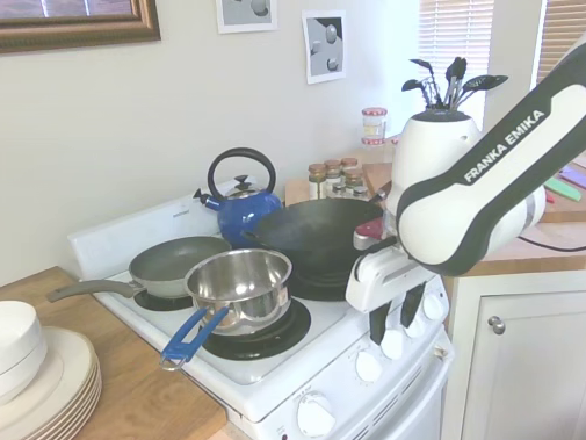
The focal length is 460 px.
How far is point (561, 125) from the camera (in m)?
0.346
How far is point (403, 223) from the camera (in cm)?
46.0
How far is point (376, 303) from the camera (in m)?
0.606
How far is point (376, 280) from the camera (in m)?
0.580
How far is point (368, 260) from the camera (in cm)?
57.5
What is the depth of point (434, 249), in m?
0.437
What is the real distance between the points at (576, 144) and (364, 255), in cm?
27.8
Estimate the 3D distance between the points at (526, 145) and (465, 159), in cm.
5.2
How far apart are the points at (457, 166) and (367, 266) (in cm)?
20.3
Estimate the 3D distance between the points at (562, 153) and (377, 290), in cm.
29.8
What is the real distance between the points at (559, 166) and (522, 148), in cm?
3.1
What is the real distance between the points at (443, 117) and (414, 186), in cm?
10.9
